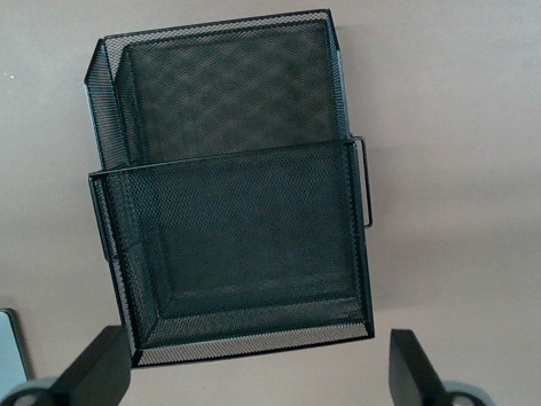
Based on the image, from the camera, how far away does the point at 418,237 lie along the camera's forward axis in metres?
0.574

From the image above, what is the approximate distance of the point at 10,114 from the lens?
55.7cm

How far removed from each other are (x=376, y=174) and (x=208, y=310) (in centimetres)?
27.1

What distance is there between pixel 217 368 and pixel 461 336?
338 millimetres

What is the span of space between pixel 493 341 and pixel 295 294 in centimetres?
28.6

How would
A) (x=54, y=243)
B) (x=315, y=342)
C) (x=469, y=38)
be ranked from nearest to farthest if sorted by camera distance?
(x=315, y=342), (x=469, y=38), (x=54, y=243)

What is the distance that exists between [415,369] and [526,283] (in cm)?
55.7

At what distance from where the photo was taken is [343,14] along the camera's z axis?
0.515 metres

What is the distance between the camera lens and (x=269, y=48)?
0.526 m

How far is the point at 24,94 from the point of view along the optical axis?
551 millimetres

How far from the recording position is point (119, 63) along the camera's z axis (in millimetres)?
506

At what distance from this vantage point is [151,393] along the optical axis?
637mm

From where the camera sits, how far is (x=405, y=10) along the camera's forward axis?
0.512m

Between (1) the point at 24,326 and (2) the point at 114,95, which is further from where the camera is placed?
(1) the point at 24,326

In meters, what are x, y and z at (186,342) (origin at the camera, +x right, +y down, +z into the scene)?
(-0.086, 0.144, 0.472)

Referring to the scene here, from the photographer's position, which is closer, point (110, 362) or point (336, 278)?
point (110, 362)

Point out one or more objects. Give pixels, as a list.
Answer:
- basket (228,164)

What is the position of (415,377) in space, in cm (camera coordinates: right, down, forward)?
(3.9, 4.6, 11.8)
